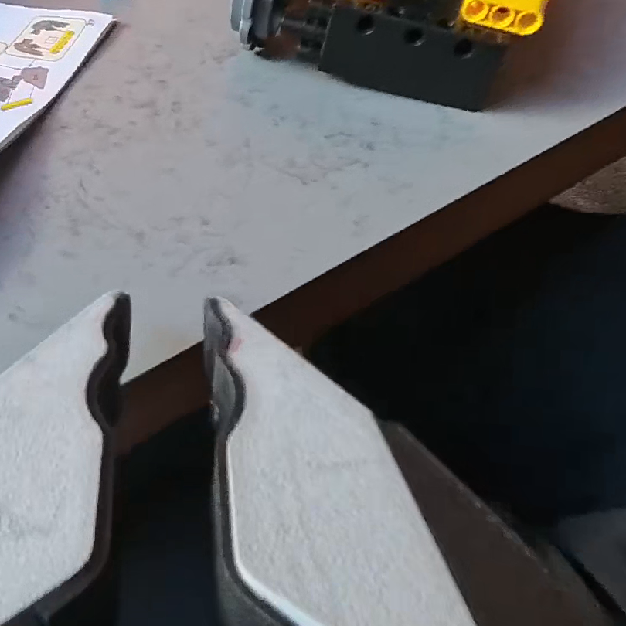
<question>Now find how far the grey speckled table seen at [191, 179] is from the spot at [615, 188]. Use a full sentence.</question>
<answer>The 3D distance between the spot at [615, 188] and the grey speckled table seen at [191, 179] comes to 1.239 meters.</answer>
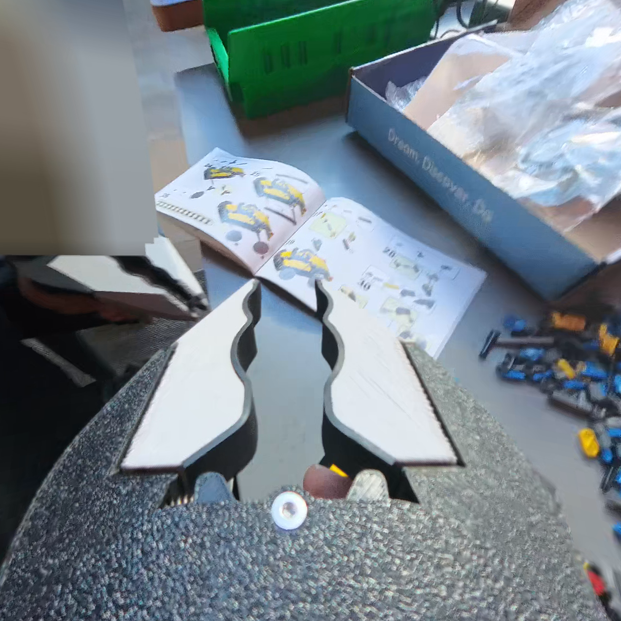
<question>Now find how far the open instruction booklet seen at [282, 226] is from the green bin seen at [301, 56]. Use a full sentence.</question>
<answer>The 3D distance between the green bin seen at [301, 56] and the open instruction booklet seen at [282, 226] comes to 0.250 meters.</answer>
